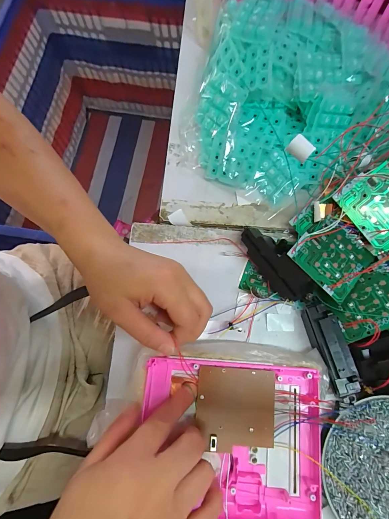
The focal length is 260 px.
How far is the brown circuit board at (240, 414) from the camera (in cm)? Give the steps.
Edge pixels: (228, 367), (228, 453)
Real size ≈ 8.0 cm
Size in the image = 453 - 367 = 86 px
Depth = focal length * real size / size in the image = 260 * 8.0 / 86 = 24.2 cm
